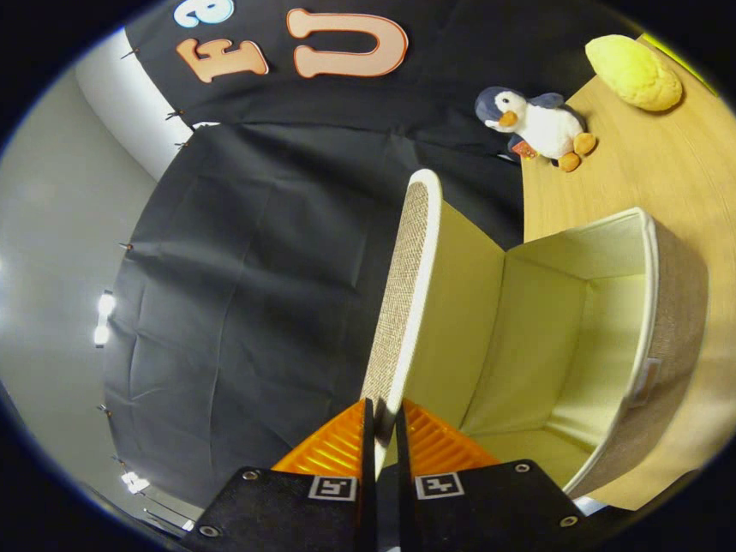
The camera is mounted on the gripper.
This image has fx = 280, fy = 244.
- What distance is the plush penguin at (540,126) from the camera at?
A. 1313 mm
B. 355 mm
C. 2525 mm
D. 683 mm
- B. 355 mm
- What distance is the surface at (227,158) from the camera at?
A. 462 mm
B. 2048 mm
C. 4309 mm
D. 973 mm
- D. 973 mm
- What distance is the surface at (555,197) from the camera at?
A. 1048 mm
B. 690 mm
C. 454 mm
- C. 454 mm
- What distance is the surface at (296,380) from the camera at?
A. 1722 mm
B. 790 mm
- B. 790 mm
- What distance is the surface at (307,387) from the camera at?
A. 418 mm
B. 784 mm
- B. 784 mm
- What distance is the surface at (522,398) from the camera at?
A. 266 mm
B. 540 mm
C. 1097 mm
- A. 266 mm
